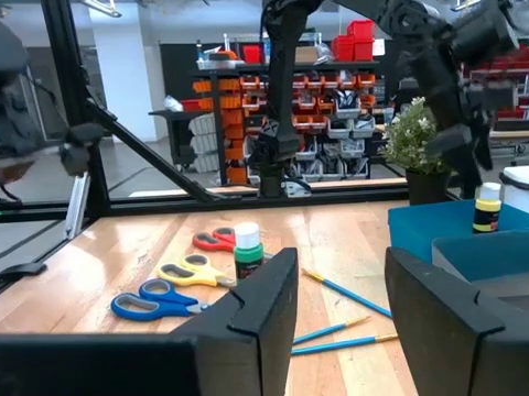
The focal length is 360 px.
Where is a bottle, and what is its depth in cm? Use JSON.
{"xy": [249, 252], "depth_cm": 39.2}
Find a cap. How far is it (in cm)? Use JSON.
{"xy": [246, 229], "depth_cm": 39.1}
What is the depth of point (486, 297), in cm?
7.1
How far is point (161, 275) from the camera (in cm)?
48.5
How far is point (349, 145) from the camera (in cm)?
235.2
